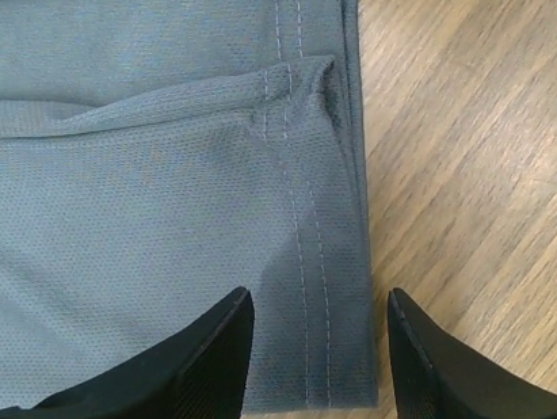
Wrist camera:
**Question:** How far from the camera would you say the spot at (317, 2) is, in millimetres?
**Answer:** It's roughly 152 mm from the lens.

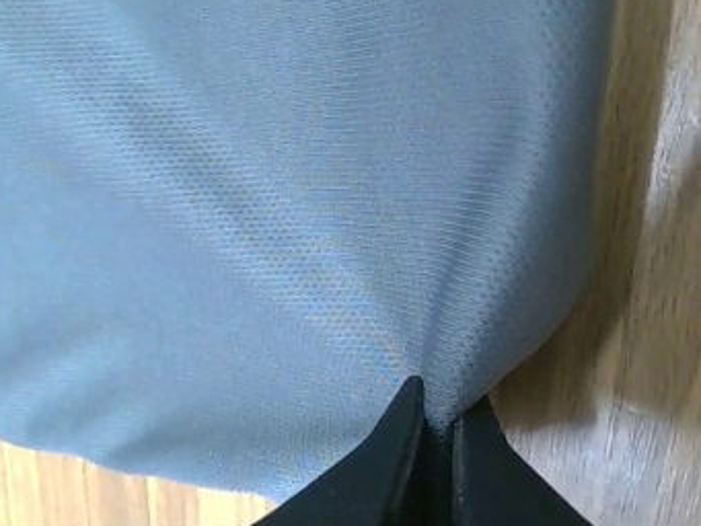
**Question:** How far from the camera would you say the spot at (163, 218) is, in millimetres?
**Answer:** It's roughly 185 mm from the lens.

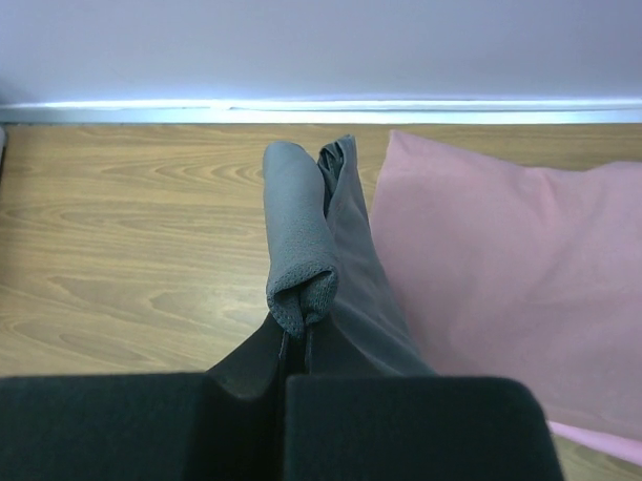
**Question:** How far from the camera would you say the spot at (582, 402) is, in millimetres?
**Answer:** It's roughly 285 mm from the lens.

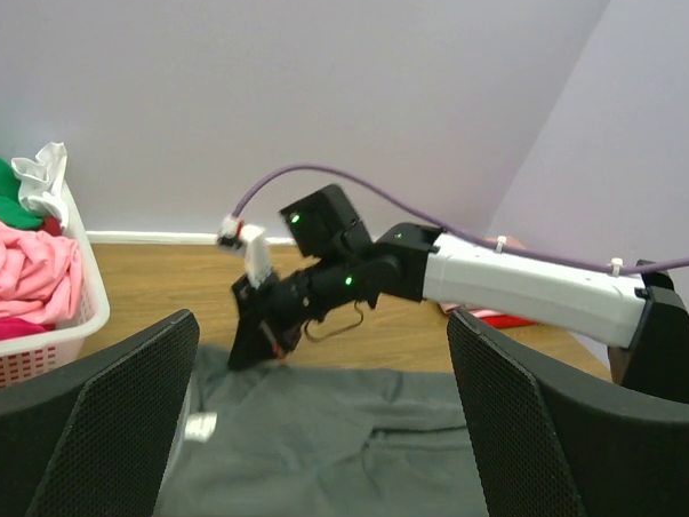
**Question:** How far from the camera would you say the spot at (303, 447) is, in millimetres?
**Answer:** It's roughly 504 mm from the lens.

